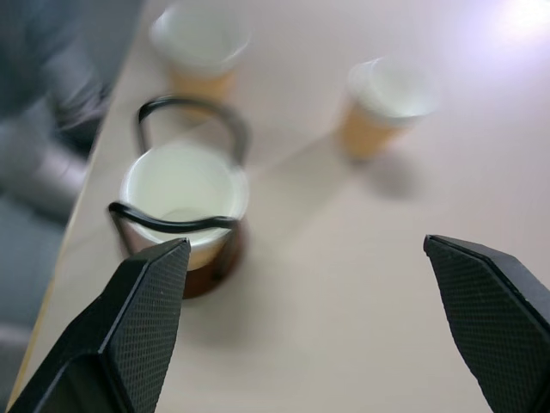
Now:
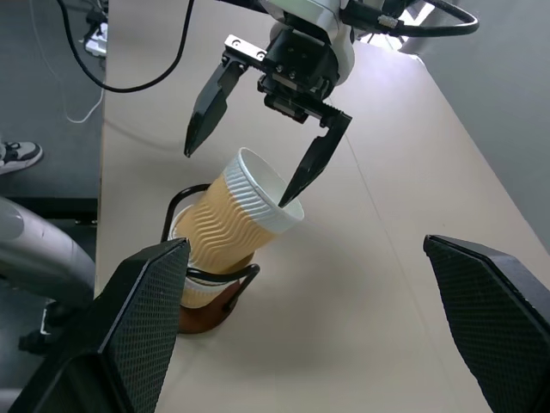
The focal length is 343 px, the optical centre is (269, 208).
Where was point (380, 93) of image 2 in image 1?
[488, 46]
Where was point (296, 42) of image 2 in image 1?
out of view
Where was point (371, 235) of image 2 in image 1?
[439, 218]
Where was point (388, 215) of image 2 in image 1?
[469, 197]
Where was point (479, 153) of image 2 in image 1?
out of view
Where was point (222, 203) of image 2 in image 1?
moved
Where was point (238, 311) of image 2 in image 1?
[238, 280]
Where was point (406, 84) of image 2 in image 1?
[530, 38]
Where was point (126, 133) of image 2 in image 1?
[153, 63]
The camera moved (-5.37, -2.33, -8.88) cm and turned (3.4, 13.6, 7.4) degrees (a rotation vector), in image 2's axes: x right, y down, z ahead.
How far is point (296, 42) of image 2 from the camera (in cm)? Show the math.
Match in image 1: out of view, so can't triangulate
Estimated depth ~ 22.5 cm
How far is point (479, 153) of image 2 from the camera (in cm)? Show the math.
Match in image 1: out of view, so can't triangulate
Estimated depth ~ 80.8 cm
